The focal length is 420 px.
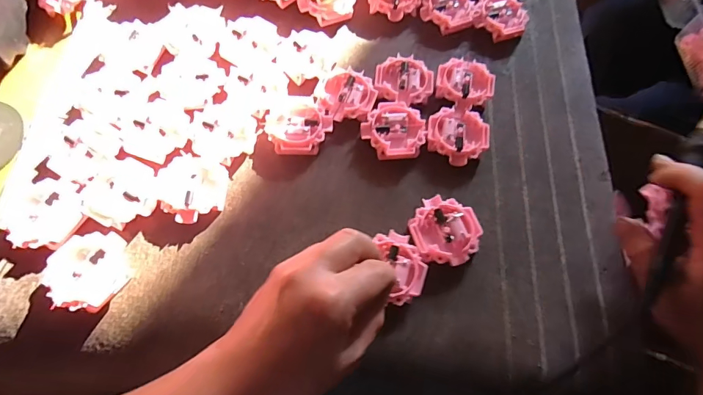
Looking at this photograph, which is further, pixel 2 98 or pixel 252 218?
pixel 2 98

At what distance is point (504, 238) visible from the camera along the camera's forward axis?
1.099 feet

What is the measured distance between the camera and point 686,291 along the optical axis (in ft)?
0.905

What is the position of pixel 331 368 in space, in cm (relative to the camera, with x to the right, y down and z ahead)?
(-1.2, 9.8, 23.9)

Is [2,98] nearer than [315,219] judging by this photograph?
No

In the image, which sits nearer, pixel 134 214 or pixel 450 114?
pixel 134 214

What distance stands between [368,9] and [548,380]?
0.368m

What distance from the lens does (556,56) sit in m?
0.418

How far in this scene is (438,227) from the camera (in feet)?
1.057

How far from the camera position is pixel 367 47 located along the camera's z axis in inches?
16.07

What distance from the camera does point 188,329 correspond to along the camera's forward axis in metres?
0.295

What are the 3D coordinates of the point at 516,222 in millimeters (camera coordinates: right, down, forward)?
(136, 20, 342)

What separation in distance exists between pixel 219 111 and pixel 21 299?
0.655 feet

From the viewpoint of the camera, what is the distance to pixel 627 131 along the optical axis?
59.8 cm

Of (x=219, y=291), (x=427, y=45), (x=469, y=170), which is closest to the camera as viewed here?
(x=219, y=291)

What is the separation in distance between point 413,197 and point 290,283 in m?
0.143

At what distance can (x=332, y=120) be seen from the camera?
0.360m

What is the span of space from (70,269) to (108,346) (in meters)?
0.060

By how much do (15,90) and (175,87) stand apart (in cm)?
15.1

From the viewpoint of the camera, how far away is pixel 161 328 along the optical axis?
0.296 m

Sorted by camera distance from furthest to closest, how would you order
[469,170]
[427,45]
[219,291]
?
[427,45] → [469,170] → [219,291]

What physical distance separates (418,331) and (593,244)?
0.534 feet

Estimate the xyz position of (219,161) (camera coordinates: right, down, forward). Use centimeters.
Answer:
(-10.7, -2.9, 33.8)
